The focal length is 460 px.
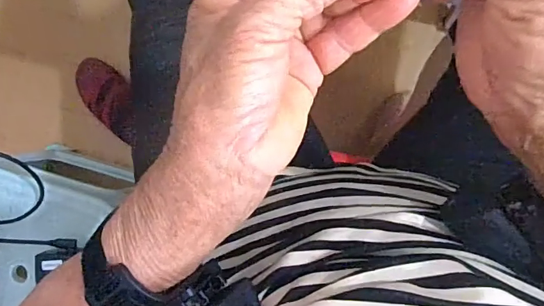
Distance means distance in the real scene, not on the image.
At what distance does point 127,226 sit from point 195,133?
0.205 ft

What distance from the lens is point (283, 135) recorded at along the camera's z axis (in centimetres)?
20.8

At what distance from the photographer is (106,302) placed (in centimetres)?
21.6

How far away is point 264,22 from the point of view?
18.1cm

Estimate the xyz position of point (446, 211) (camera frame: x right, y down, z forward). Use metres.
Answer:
(0.103, 0.036, 0.284)

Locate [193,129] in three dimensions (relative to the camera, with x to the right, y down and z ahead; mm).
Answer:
(-33, -9, 188)

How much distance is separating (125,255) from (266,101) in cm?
10.0

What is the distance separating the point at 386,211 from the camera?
29.3 cm

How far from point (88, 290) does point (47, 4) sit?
80.6 centimetres

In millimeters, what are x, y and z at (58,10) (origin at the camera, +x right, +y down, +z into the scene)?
(-413, -272, 859)

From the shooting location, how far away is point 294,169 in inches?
14.62

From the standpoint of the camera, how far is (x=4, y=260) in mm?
560

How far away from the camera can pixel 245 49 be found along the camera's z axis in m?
0.18

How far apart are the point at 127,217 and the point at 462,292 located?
16.6 cm

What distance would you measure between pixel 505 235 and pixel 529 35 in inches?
5.10

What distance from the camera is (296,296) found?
0.788 ft

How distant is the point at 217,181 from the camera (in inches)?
7.70

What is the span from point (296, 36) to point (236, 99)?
57 mm
